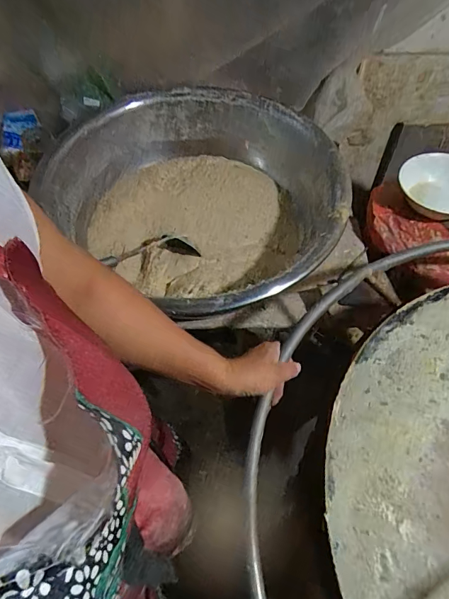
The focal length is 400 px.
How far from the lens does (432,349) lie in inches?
21.35

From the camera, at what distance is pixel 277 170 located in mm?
962

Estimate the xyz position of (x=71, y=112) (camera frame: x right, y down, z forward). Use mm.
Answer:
(-383, -468, 998)

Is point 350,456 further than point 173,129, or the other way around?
point 173,129

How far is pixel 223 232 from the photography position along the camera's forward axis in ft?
2.95

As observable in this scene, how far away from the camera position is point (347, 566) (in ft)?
1.37

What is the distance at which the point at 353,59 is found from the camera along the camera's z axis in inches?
36.17

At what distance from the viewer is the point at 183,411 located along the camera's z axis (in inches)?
52.69

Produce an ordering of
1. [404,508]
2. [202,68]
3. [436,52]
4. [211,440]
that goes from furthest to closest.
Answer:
[211,440] → [202,68] → [436,52] → [404,508]

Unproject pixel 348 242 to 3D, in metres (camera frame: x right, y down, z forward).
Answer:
(0.287, -0.132, 0.919)

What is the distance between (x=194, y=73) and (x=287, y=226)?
52.2cm

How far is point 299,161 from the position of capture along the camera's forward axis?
90.2 centimetres

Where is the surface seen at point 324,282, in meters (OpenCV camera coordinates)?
(0.209, -0.037, 0.838)

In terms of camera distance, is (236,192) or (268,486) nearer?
(236,192)

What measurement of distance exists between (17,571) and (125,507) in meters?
0.08

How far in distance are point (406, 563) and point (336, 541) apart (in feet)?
0.24

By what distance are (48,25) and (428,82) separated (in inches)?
35.22

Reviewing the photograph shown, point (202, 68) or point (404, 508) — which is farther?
point (202, 68)

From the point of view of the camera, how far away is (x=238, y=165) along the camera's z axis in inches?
39.90

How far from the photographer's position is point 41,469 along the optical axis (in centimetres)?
22.0

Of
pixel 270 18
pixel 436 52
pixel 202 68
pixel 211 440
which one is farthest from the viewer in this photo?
pixel 211 440

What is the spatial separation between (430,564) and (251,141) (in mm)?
887

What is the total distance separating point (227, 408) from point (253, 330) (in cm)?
58.3
